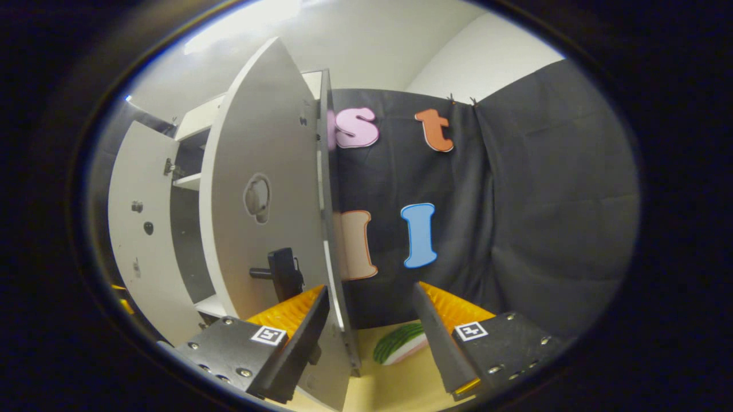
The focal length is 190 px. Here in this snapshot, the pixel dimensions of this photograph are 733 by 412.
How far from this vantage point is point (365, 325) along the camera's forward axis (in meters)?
0.740

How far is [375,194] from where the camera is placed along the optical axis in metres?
0.751

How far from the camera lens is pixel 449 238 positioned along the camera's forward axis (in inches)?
31.39

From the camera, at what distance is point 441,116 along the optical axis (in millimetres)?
824

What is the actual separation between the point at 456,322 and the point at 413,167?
0.774 meters

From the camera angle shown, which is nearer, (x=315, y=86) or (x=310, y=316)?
(x=310, y=316)

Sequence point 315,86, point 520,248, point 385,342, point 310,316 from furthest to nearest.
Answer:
point 520,248, point 385,342, point 315,86, point 310,316

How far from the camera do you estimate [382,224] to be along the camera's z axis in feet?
2.474

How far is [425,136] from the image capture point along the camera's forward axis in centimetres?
79.5

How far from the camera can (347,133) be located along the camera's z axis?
72.8cm

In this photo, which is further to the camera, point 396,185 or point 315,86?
point 396,185

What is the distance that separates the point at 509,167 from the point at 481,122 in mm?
383

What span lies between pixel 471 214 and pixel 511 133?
565 millimetres

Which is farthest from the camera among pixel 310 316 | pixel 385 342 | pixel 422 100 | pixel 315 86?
pixel 422 100

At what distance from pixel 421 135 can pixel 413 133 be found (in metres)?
0.045

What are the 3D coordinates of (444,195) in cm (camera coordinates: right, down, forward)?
(35.9, -7.8, 79.9)

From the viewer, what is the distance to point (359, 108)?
2.474 ft

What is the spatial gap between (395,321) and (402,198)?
0.697 metres

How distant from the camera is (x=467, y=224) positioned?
31.48 inches

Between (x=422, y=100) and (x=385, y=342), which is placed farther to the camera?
(x=422, y=100)

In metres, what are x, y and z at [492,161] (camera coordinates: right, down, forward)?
(0.704, -0.308, 0.818)

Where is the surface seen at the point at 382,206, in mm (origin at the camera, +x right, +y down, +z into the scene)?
(63, -15, 755)
